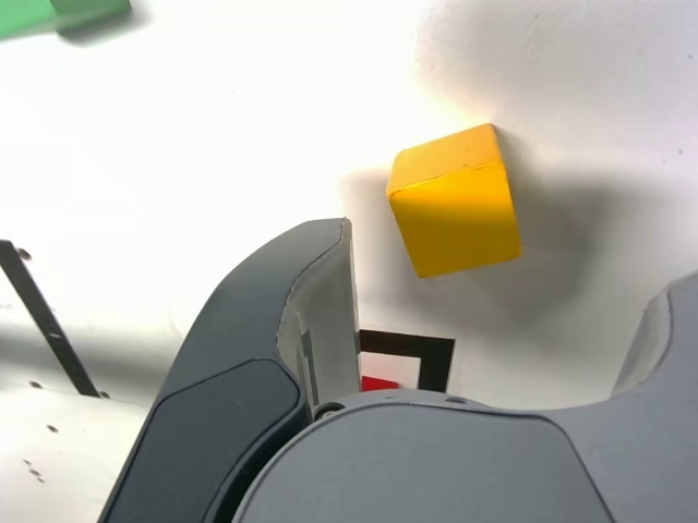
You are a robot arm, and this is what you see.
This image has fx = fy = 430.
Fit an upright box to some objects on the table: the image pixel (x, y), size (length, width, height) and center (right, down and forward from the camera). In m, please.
1. yellow cube: [449, 197], [0.040, 0.039, 0.041], [0.041, -0.026, 0.167] m

